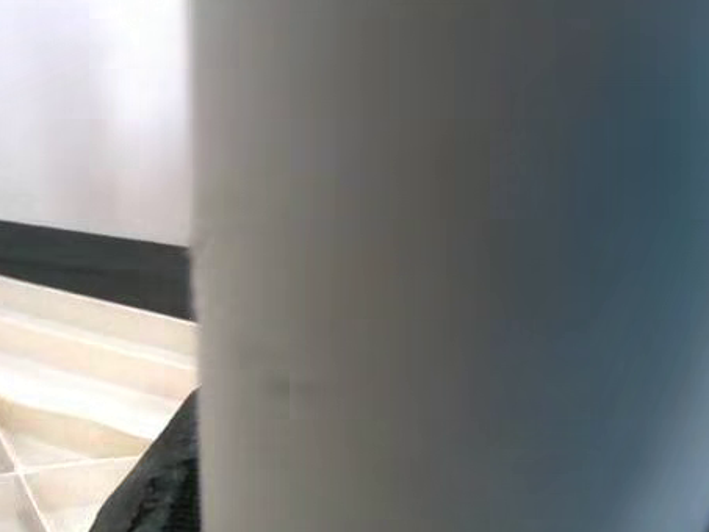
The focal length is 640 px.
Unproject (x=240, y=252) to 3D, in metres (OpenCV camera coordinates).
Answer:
(-0.011, -0.001, 0.063)

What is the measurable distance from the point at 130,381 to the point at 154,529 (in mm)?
425

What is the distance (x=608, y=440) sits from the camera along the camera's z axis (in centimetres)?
5.8

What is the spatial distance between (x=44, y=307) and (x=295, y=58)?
0.52m

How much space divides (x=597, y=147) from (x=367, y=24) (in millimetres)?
20

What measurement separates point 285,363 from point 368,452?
0.01 meters

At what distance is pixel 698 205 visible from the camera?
5.0 centimetres

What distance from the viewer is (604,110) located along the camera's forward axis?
0.05 metres

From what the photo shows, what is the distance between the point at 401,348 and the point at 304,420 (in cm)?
1.3

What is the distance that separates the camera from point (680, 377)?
57 millimetres

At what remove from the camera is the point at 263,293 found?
0.06m

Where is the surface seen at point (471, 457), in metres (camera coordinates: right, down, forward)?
(0.011, 0.018, 0.059)

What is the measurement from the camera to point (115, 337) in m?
0.50

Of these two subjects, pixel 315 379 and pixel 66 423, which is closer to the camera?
pixel 315 379

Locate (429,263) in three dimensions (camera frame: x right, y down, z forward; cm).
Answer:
(0.6, 0.0, 5.4)

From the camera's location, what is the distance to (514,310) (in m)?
0.05

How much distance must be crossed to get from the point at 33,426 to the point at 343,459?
0.42m

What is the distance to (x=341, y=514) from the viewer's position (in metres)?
0.06

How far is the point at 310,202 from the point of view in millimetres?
57

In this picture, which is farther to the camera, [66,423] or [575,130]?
[66,423]
